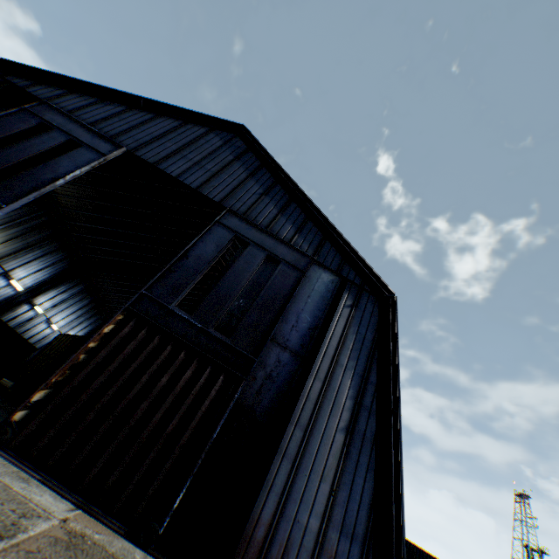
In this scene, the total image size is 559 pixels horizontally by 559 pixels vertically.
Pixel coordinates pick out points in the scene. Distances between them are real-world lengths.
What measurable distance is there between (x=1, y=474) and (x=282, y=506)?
6.32 metres

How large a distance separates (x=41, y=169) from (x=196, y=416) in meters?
11.4

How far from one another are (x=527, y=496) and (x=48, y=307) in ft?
361

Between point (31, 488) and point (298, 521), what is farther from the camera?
point (298, 521)

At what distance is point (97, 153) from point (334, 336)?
13045 millimetres

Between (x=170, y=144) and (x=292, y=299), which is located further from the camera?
(x=170, y=144)

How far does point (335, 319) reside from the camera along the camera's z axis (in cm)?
1138

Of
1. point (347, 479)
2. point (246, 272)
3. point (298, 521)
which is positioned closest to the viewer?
point (298, 521)

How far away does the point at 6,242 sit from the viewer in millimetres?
20562

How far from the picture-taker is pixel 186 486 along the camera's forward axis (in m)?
7.04

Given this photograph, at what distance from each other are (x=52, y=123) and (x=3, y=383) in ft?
68.6

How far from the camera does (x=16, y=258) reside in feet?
72.4

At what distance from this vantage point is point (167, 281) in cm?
1002

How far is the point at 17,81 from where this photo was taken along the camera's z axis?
13812 mm

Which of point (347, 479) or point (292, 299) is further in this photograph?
point (292, 299)

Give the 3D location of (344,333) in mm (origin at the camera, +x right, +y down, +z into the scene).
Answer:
(2592, 2140, 11133)

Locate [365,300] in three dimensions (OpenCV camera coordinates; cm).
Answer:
(380, 95, 1236)

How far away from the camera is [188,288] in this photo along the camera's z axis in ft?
33.1

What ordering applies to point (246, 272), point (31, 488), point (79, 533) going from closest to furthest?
1. point (79, 533)
2. point (31, 488)
3. point (246, 272)

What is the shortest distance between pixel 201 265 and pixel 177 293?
149cm

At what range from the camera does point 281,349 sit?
998cm

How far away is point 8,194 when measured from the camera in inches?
400

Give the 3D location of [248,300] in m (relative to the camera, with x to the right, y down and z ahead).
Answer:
(-1.19, 0.82, 10.69)
